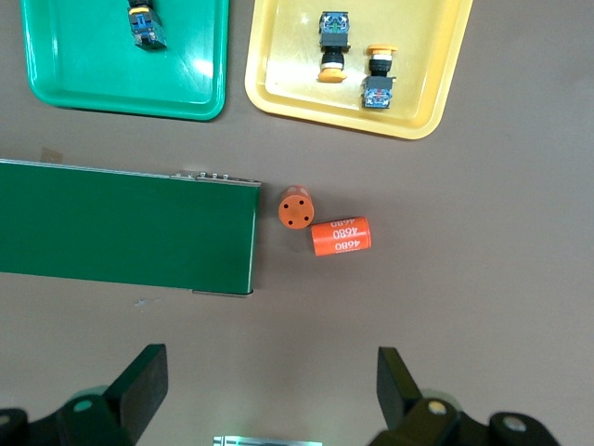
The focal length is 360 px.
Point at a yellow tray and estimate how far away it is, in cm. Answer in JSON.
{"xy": [425, 28], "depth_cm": 47.5}
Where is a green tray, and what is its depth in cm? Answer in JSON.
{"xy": [85, 64], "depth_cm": 47.9}
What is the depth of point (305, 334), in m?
0.593
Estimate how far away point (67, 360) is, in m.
0.599
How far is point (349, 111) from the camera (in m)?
0.496
